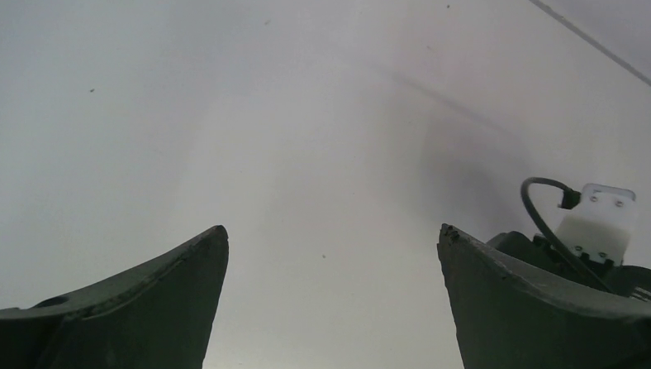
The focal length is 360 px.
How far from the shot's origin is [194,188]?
13.84 inches

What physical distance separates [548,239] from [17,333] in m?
0.414

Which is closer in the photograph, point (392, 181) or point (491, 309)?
point (491, 309)

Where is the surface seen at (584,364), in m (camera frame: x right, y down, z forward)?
(0.045, 0.032, 0.060)

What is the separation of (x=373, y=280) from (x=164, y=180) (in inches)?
9.79

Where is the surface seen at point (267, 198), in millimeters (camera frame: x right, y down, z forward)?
(-61, 14, 377)

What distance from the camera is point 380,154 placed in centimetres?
43.3

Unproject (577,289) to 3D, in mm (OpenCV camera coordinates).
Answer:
(59, 25, 80)

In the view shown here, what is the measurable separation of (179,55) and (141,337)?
1.112 ft

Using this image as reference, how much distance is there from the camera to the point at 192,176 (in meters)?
0.352

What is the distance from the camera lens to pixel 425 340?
42.6 cm

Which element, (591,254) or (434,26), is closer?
(591,254)

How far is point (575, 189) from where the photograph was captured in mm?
561

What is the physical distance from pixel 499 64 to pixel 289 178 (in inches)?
14.80

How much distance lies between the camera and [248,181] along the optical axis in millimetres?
371

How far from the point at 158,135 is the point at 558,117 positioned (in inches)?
23.07

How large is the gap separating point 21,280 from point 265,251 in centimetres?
20.1

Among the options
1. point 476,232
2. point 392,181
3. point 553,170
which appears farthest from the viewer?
point 553,170

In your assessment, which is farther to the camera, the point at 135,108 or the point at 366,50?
the point at 366,50

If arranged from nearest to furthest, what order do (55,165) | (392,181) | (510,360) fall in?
1. (510,360)
2. (55,165)
3. (392,181)

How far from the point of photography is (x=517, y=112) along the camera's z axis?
1.742 feet

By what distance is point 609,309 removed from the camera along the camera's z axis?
6.1 centimetres

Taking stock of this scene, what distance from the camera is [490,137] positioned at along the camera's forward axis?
50.4 centimetres
